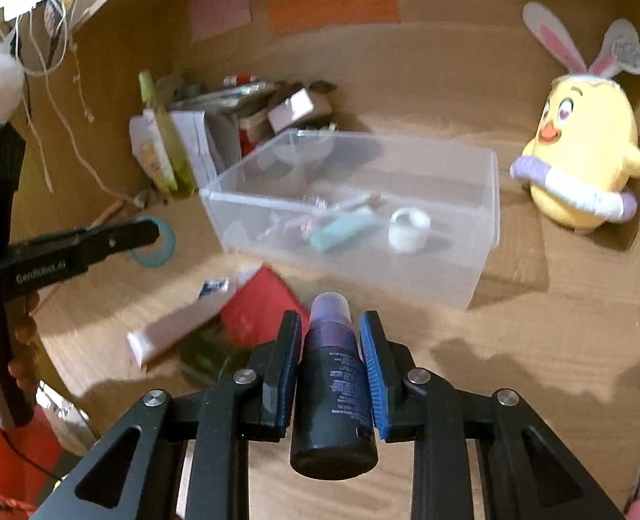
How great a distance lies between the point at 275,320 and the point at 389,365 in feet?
0.411

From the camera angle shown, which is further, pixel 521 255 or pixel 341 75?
pixel 341 75

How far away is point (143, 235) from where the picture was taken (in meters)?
0.185

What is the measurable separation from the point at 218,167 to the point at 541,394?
445mm

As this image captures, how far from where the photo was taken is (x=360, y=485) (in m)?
0.134

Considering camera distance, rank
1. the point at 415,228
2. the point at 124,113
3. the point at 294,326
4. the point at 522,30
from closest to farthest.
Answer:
the point at 294,326, the point at 415,228, the point at 522,30, the point at 124,113

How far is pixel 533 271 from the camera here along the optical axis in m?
0.225

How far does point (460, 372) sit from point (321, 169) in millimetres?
296

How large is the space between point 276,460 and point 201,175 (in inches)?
15.75

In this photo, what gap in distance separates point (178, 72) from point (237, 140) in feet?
0.850

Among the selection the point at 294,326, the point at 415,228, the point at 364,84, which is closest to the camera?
the point at 294,326

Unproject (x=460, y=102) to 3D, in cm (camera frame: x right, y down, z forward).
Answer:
(19.4, -21.7, 33.4)

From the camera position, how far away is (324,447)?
0.213 feet

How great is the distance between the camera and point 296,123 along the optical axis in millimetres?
394

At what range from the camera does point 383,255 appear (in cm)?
21.4

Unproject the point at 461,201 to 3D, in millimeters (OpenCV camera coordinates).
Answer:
(163, -67, 309)

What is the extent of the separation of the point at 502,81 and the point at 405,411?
41.2cm

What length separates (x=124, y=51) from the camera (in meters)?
0.357

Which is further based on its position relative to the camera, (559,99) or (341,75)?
(341,75)

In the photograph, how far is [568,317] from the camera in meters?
0.180

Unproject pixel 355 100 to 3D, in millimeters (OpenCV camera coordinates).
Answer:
(53, -242, 400)

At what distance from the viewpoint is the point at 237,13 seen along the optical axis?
354mm

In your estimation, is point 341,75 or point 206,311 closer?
point 206,311
